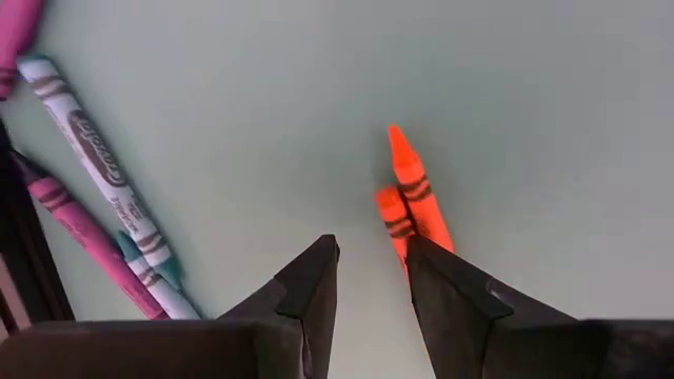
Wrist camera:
More than 6.2 cm between the camera and the spot at pixel (x=119, y=261)?
yes
Which is the far one, the spot at pixel (x=126, y=324) or the spot at pixel (x=116, y=50)?
the spot at pixel (x=116, y=50)
The spot at pixel (x=119, y=261) is how far from the spot at pixel (x=629, y=50)?
17 cm
Check whether the distance from the camera to the spot at pixel (x=265, y=18) is below 20 cm.
yes
distance from camera to the spot at pixel (x=498, y=186)?
10 cm
Compute the depth of the spot at pixel (x=629, y=50) in camera coordinates.
8 cm
Give me the range from the camera to the spot at pixel (x=631, y=104).
9 cm
